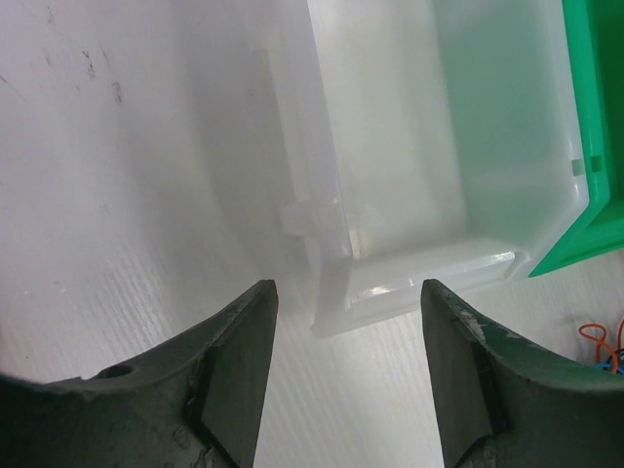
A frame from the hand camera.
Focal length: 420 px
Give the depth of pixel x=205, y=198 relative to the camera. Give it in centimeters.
20.9 cm.

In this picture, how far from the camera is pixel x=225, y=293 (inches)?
8.4 in.

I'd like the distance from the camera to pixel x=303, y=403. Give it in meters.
0.223 m.

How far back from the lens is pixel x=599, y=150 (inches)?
6.7 in.

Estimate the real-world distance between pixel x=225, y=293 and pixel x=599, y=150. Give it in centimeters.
18.4 cm.

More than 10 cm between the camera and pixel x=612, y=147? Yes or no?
Yes.

